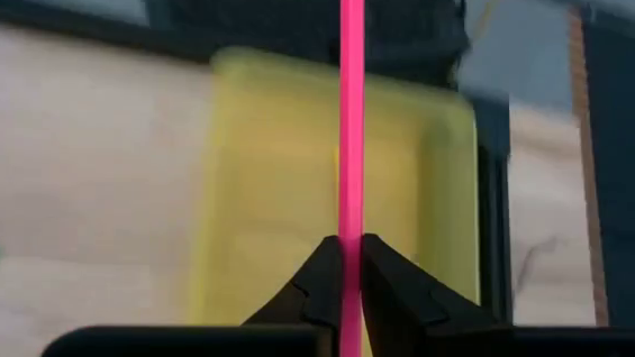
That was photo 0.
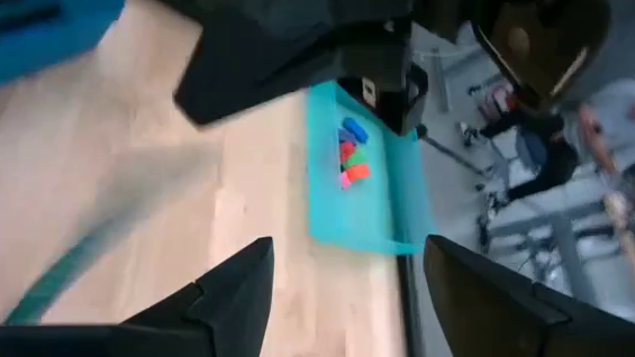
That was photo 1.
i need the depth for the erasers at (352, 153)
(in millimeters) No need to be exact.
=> About 573 millimetres.
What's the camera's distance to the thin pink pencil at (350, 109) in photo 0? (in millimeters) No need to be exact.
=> About 98 millimetres.
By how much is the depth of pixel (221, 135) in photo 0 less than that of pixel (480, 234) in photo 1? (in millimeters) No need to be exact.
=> 2428 millimetres.
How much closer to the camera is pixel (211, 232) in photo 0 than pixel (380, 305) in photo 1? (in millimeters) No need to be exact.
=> 233 millimetres.
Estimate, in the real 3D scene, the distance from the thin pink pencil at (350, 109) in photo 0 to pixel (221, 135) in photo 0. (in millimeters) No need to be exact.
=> About 202 millimetres.
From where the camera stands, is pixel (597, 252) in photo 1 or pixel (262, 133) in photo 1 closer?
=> Pixel (262, 133) in photo 1.
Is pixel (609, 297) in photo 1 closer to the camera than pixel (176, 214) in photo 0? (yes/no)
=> No.
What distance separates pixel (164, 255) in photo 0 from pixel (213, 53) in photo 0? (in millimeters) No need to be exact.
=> About 158 millimetres.
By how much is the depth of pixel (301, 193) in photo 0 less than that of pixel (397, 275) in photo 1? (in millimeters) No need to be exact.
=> 255 millimetres.
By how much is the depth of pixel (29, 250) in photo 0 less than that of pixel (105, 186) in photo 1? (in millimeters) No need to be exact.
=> 87 millimetres.
